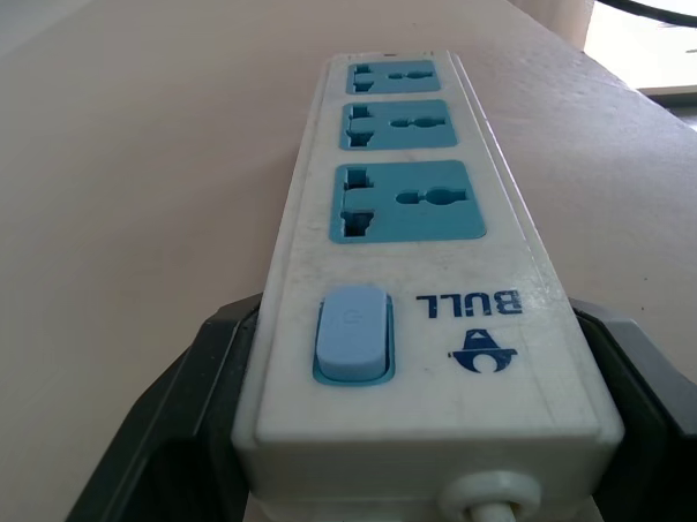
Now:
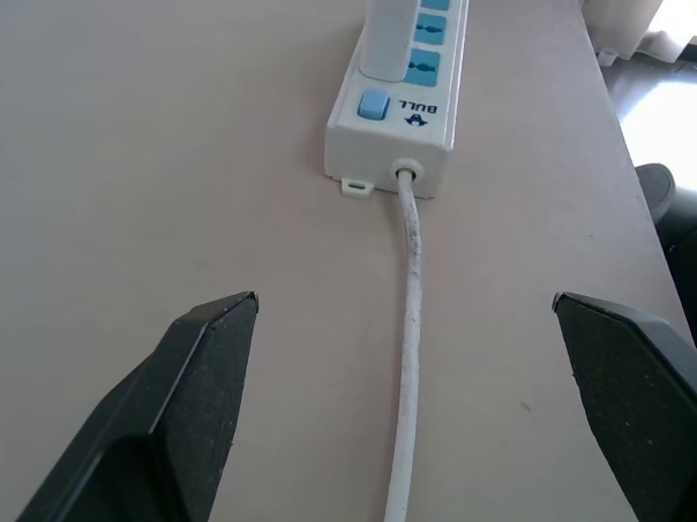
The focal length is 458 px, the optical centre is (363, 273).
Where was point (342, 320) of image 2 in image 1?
out of view
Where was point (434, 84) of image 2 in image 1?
[482, 230]
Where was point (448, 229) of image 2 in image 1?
out of view
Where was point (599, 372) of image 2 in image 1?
on the gripper
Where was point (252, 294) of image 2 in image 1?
out of view
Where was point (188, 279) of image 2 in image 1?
out of view
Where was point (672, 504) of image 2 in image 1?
on the gripper
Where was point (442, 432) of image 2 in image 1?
out of view
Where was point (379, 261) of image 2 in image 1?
out of view
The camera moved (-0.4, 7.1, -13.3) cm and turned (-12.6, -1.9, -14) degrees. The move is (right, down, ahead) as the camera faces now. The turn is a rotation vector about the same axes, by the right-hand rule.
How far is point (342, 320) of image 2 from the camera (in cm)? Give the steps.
In image 1: out of view, so can't triangulate
Estimated depth ≈ 18.4 cm
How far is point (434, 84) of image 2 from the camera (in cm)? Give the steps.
In image 1: (482, 230)
Lens distortion: small
With the camera's turn undone = (482, 230) rotated by (12.6, 1.9, 14) degrees = (523, 159)
Shift in x = 523 - 434 = 89 px
Pixels from centre = 523 - 363 = 160 px
Depth = (focal length * move right - pixels from centre * move ahead) / shift = (458 * (-0.4) - 160 * (-13.3)) / 89 = (-183.2 - (-2128)) / 89 = 1944.8 / 89 = 21.9 cm
